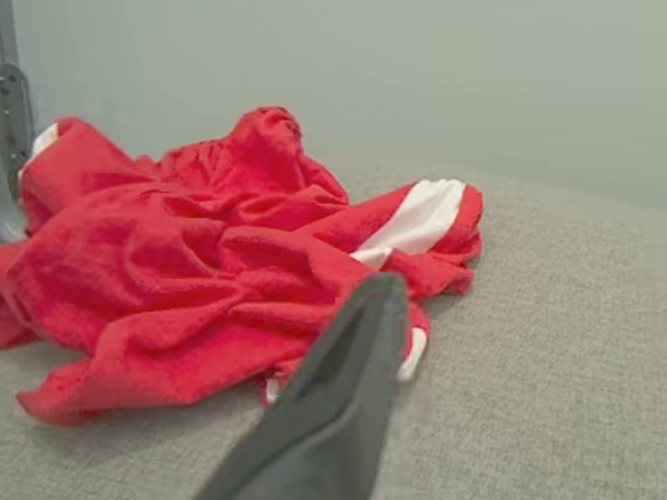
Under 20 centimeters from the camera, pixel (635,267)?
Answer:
no
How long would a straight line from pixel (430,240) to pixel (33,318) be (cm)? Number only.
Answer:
16.8
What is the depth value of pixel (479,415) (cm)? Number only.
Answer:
29.1
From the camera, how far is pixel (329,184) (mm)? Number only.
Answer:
395
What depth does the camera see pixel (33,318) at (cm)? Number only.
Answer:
31.6
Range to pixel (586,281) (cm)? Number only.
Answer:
37.6
